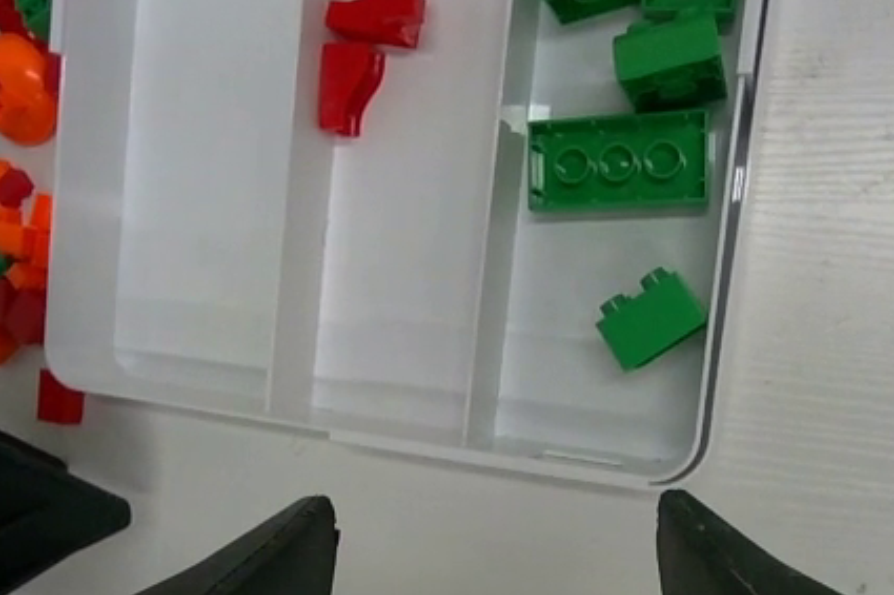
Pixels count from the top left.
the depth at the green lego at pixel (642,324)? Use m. 0.272m
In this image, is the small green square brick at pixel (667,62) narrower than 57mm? yes
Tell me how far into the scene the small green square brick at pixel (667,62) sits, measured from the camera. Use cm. 25.1cm
